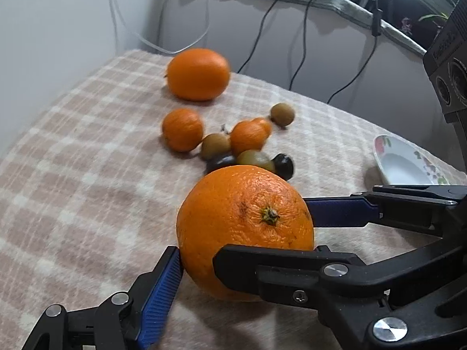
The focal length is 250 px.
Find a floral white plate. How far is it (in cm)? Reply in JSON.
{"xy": [401, 163], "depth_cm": 31.1}
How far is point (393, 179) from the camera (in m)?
0.288
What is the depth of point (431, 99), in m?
0.513
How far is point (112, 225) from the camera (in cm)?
14.5
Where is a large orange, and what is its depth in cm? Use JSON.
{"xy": [237, 204], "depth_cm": 10.4}
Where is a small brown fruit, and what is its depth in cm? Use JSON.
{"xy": [282, 113], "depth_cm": 28.0}
